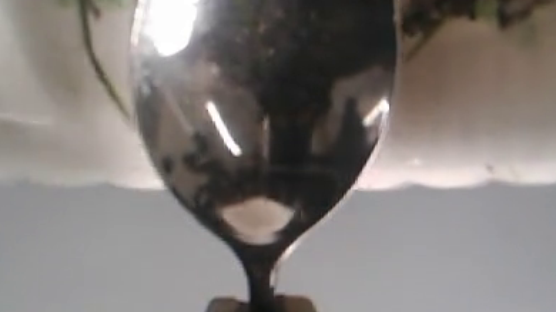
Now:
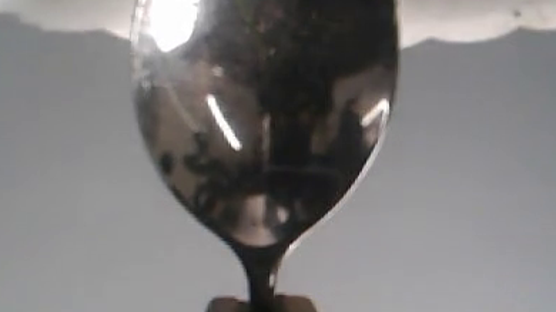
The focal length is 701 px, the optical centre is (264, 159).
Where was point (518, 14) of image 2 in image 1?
[491, 169]
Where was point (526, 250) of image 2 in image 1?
[525, 304]
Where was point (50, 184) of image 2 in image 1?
[51, 245]
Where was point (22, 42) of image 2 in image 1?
hidden
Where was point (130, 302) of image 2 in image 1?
out of view
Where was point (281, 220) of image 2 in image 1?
moved
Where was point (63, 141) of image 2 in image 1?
[64, 202]
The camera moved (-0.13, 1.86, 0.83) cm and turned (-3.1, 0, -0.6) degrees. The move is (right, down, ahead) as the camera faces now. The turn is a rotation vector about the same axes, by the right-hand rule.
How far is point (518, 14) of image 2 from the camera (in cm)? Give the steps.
In image 1: (491, 169)
Lens distortion: small
With the camera's turn undone = (491, 169) rotated by (3.1, 0, 0.6) degrees = (491, 133)
Parallax in y = 133 - 14 = 119 px
Pixels from centre = 133 - 159 = -26 px
Depth = (focal length × move down - pixels from centre × move ahead) / parallax = (701 × 1.86 - (-26) × 0.83) / 119 = (1303.86 - (-21.58)) / 119 = 1325.44 / 119 = 11.1 cm
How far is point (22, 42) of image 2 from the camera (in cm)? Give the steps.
In image 1: hidden, so can't triangulate
Estimated depth ≈ 61.9 cm
